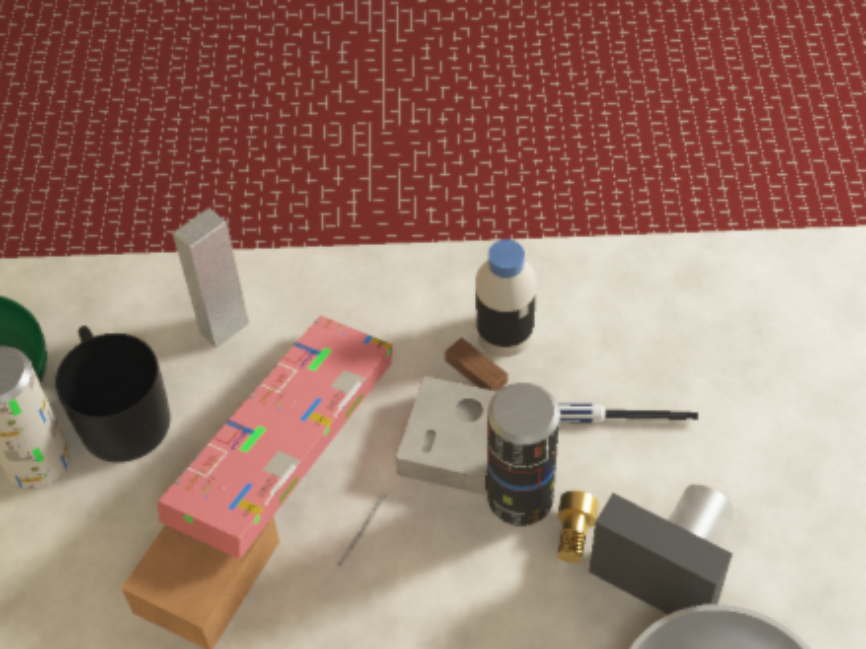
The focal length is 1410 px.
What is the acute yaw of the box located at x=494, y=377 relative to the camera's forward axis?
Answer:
43°
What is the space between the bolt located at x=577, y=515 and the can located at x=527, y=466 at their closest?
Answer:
5 millimetres
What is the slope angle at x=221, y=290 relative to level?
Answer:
90°
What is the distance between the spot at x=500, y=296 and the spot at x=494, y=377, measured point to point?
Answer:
76 millimetres
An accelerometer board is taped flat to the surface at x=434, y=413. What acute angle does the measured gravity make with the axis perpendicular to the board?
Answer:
0°
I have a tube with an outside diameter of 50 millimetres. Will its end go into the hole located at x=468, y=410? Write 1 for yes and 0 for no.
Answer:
0
